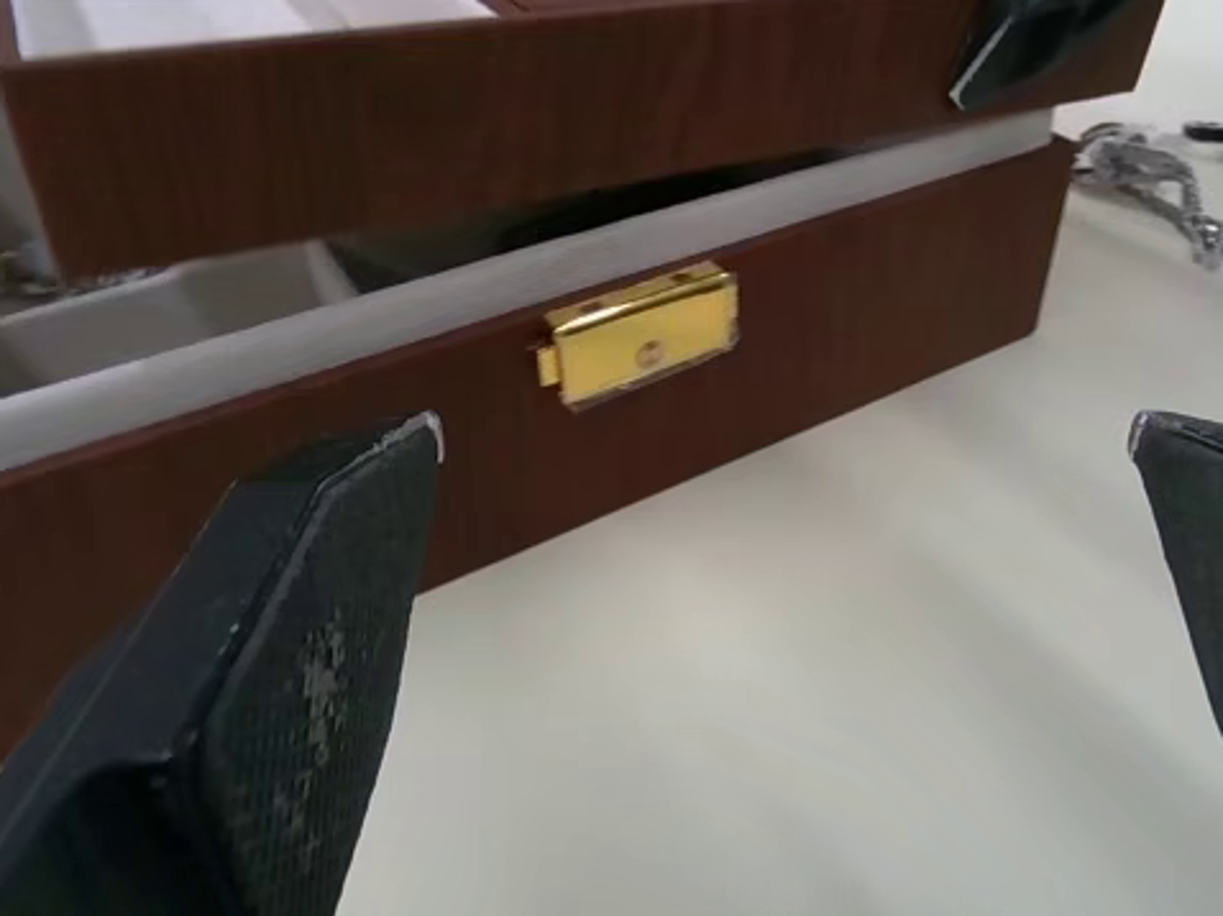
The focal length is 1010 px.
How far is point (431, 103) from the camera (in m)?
0.137
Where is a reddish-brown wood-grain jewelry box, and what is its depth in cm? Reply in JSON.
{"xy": [272, 55], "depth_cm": 12.2}
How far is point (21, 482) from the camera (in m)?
0.129
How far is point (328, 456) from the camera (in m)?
0.083
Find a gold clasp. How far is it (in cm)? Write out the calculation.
Position in the image: (617, 341)
Endpoints: (539, 368), (738, 301)
Span in the image = sqrt((738 - 539)^2 + (368 - 301)^2) = 210 px
Actual span: about 3.6 cm
Depth = focal length * actual span / span in the image = 1010 * 3.6 / 210 = 17.3 cm
